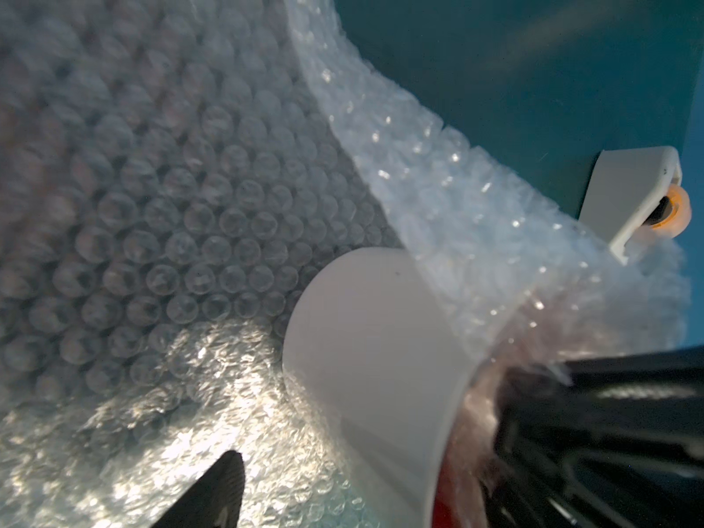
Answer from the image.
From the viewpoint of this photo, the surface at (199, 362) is 10.6cm away.
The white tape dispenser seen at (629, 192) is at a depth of 22.5cm.
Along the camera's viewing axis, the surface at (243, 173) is 10.3cm out.
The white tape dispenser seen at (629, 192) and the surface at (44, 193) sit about 33.4cm from each other.
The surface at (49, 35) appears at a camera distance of 7.6cm.
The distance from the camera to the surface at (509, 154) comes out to 18.2cm.
